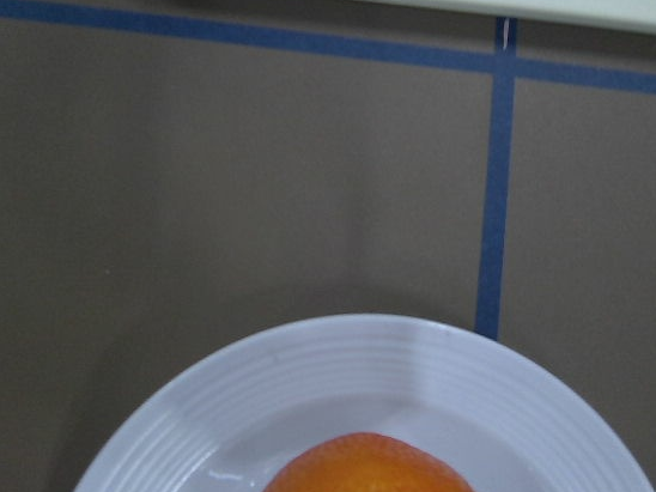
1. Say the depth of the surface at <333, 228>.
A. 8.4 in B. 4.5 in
A. 8.4 in
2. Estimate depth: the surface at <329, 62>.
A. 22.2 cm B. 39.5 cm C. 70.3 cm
A. 22.2 cm
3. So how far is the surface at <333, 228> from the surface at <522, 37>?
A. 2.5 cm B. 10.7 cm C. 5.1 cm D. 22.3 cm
B. 10.7 cm
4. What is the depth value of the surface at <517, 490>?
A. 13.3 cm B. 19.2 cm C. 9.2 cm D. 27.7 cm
B. 19.2 cm
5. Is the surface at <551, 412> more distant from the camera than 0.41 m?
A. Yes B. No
B. No
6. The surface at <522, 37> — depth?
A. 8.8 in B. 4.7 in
A. 8.8 in
